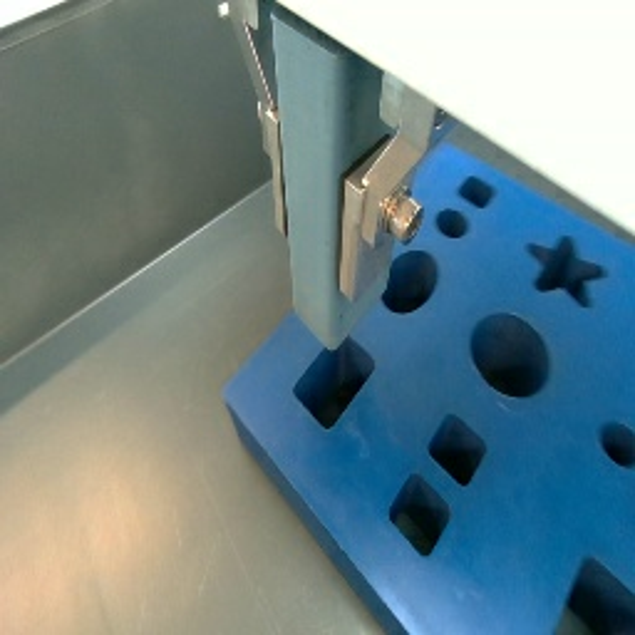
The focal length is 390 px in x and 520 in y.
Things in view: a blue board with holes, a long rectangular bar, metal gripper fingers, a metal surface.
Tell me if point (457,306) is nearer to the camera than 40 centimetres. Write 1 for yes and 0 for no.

1

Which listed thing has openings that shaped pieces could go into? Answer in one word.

Board

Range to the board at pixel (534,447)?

19.2 centimetres

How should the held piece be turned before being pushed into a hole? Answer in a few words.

Line its edges up with the hole.

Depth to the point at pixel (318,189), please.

12.6 centimetres

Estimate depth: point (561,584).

16.4 centimetres

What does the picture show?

A gripper holds a light-blue rectangular bar over a blue board with holes of various shapes, which rests on a metal surface.

